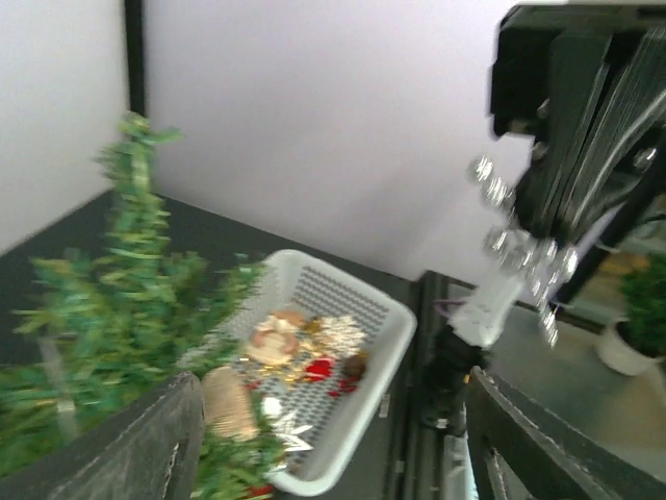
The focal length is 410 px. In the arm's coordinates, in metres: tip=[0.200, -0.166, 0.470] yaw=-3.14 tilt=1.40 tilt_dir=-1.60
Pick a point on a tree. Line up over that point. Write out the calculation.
Tree: pixel (114, 292)
Where the gripper would land: below the picture
Gap right in the picture ≈ -0.077 m
Gap up in the picture ≈ 0.053 m
Picture right, in the arm's axes = (cos(yaw), sin(yaw)) = (cos(-3.14), sin(-3.14)) = (-1.000, -0.002)
Picture up, in the arm's axes = (-sin(yaw), cos(yaw)) = (0.002, -1.000)
Move = gap right × picture right + gap up × picture up = -0.077 × (-1.000, -0.002) + 0.053 × (0.002, -1.000) = (0.077, -0.053) m
New position = tip + move = (0.200, -0.166) + (0.077, -0.053) = (0.277, -0.219) m
Distance to move = √(0.077² + (-0.053)²) = 0.093 m
Already lined up (within 0.02 m)? 0.093 ≥ 0.02, so no
